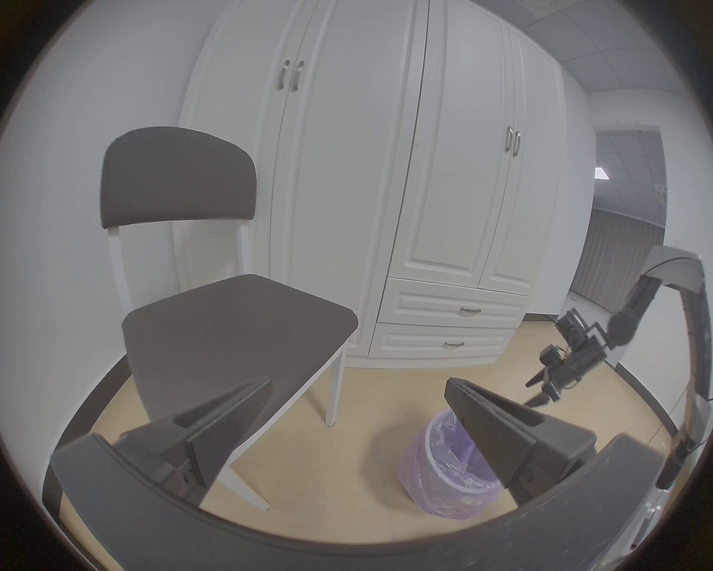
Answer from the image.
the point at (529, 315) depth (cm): 154
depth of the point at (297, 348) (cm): 28
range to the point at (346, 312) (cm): 41
